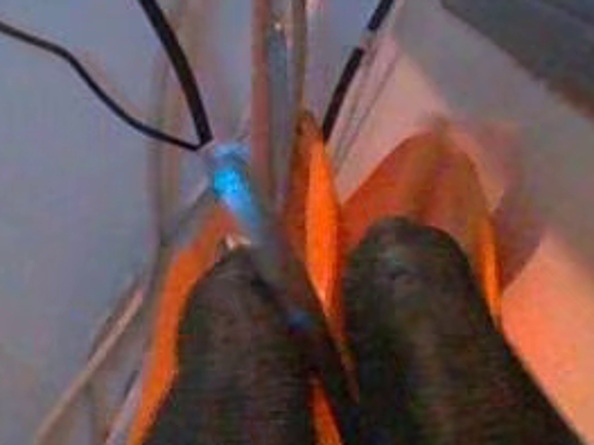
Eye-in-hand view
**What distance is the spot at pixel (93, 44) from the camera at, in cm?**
42.8 cm.

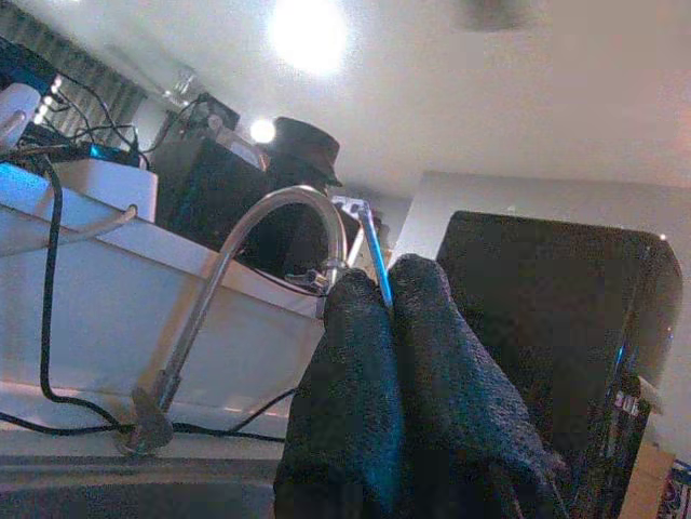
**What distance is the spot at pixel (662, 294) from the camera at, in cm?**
52.6 cm.

